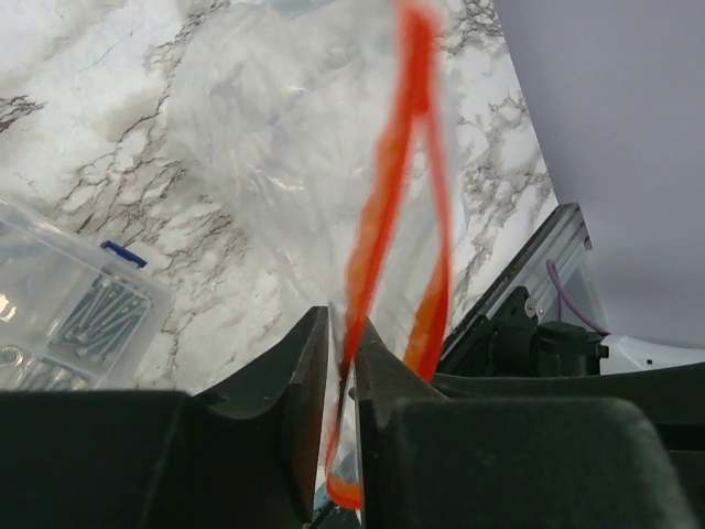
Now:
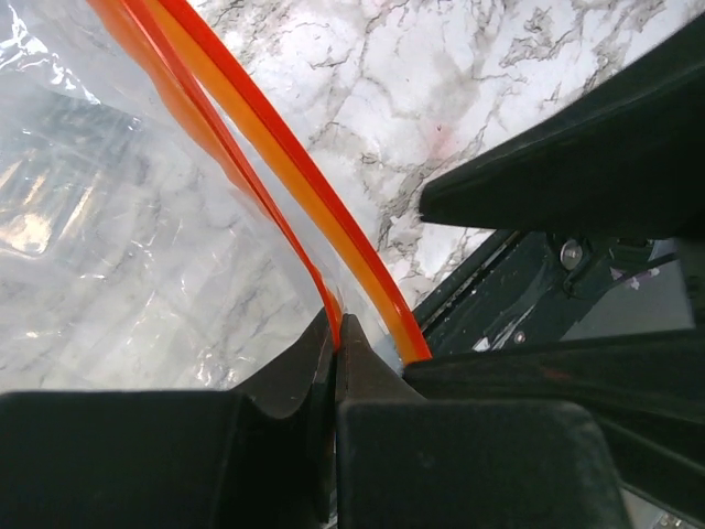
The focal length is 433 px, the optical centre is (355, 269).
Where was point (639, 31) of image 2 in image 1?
[501, 226]
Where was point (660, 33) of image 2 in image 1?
[515, 227]
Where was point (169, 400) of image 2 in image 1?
on the gripper
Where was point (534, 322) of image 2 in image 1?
hidden
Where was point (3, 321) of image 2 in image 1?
out of view
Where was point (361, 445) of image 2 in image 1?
on the gripper
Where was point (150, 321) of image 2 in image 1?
hidden
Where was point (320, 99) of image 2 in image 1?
[273, 296]
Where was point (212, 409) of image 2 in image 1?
on the gripper
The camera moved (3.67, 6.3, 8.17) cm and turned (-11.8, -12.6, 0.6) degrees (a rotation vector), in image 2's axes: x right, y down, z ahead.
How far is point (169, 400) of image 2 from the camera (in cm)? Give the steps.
In image 1: it moves with the camera, so can't triangulate
Depth ≈ 3.2 cm
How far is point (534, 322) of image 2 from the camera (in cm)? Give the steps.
In image 1: hidden, so can't triangulate
Depth ≈ 42.4 cm
